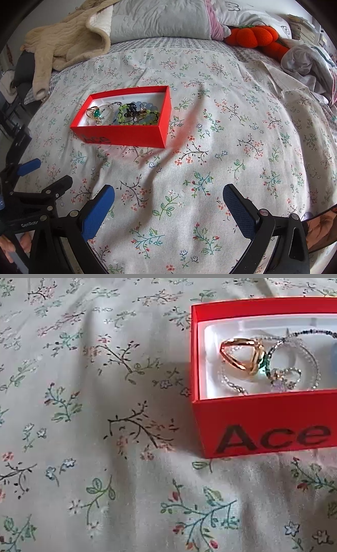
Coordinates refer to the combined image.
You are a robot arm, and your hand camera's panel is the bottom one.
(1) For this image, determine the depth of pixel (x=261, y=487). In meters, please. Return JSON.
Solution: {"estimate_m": 0.175}
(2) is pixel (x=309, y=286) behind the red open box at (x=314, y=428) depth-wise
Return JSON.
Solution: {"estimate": true}
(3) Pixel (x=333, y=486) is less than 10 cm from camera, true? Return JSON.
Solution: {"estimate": false}
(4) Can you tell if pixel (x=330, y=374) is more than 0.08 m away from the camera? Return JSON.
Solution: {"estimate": true}
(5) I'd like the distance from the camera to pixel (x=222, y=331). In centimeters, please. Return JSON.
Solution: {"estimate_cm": 21.3}
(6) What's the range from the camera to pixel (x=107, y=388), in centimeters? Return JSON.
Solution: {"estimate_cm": 23.8}
